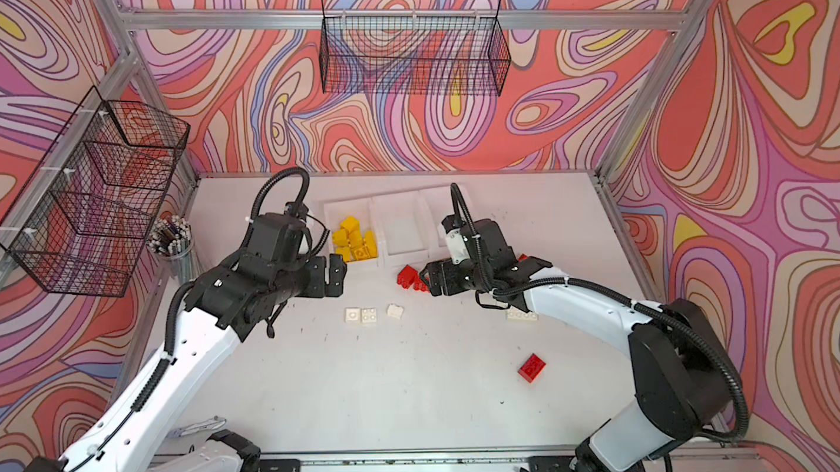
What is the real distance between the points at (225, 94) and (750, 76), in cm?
110.5
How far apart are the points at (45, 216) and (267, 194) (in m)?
0.404
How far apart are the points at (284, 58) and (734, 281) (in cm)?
104.4
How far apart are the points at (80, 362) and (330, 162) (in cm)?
75.4
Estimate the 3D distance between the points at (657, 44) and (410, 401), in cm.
98.2
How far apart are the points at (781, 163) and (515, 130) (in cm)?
57.8
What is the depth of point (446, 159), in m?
1.268
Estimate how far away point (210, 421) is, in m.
0.811
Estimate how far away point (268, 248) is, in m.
0.543
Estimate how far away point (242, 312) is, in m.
0.489
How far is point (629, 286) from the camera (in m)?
1.025
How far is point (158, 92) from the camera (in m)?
1.060
